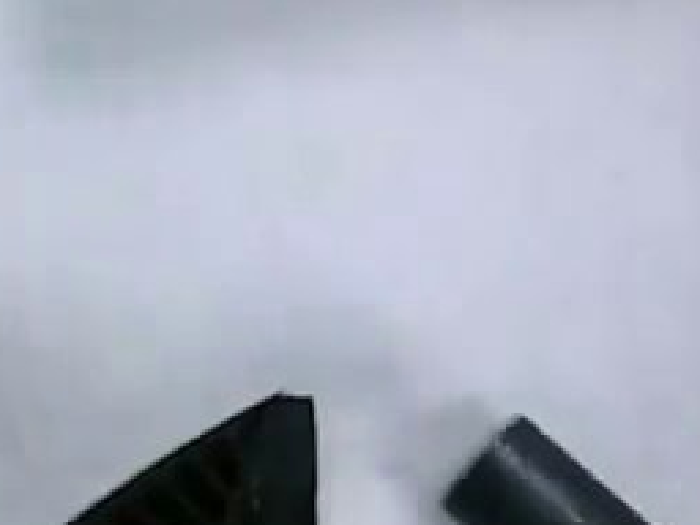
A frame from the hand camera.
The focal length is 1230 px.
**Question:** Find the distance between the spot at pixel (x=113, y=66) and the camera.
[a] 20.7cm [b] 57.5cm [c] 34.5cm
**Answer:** [a] 20.7cm

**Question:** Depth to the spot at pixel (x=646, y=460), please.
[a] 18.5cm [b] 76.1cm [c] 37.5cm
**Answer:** [a] 18.5cm

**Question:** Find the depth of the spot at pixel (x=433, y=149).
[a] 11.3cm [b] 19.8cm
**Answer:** [b] 19.8cm

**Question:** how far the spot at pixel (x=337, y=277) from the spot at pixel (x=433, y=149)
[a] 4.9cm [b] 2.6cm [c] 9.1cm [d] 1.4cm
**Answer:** [b] 2.6cm

